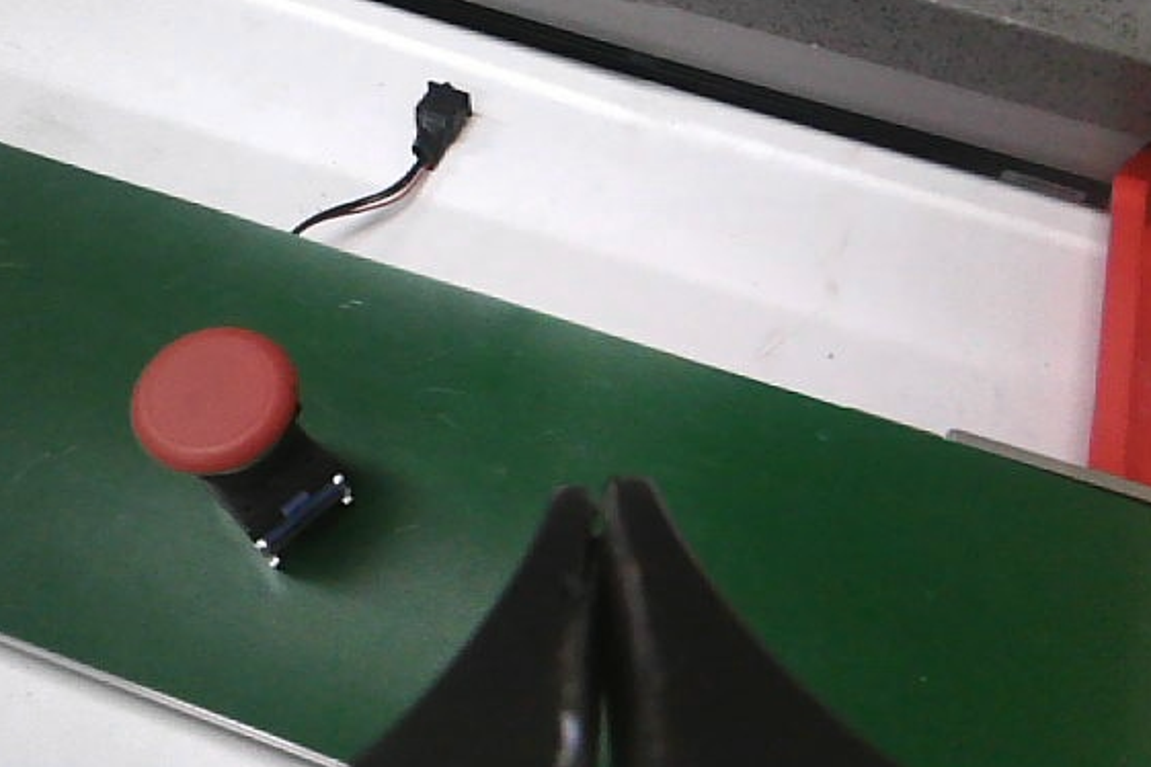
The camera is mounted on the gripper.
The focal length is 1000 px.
Give me the width of the red cap @ (x=216, y=402), please. [millimeters] Format: JSON
Answer: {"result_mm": 36}
